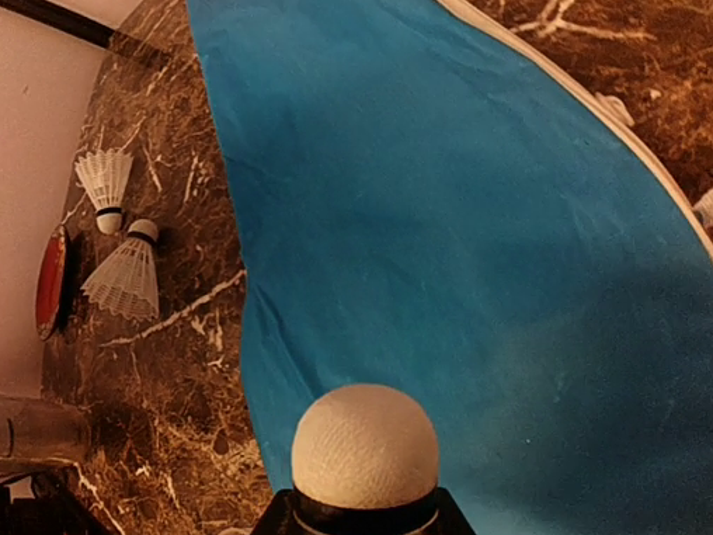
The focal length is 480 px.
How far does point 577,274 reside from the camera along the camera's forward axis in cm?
14.3

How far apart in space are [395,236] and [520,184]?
5.8 centimetres

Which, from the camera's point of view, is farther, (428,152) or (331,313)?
(331,313)

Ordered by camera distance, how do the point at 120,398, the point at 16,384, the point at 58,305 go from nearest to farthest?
1. the point at 120,398
2. the point at 58,305
3. the point at 16,384

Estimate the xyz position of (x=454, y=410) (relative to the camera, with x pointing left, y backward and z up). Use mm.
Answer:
(-36, -169, -53)

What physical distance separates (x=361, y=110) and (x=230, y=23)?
0.146m

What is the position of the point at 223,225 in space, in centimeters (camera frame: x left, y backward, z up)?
(8.9, -31.5, 2.8)

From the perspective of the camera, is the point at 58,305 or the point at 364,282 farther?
the point at 58,305

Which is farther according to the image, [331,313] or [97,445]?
[97,445]

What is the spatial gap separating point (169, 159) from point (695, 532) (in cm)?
43.6

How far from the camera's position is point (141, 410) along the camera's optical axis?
353 mm

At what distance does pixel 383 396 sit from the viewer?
3.31 inches

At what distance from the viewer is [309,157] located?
23.9cm

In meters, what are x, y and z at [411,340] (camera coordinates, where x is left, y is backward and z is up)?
(-0.022, -0.187, -0.029)

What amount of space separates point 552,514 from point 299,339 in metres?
0.135

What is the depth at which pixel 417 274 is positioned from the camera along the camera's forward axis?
0.619ft

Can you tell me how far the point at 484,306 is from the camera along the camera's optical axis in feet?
0.548

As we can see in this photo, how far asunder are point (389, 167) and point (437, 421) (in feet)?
0.351

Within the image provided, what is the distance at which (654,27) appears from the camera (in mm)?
151

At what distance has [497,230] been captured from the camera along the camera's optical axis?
166mm

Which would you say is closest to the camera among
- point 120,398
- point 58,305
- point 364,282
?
point 364,282

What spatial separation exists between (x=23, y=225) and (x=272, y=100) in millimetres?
601

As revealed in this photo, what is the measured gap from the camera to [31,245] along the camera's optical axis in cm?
63.6
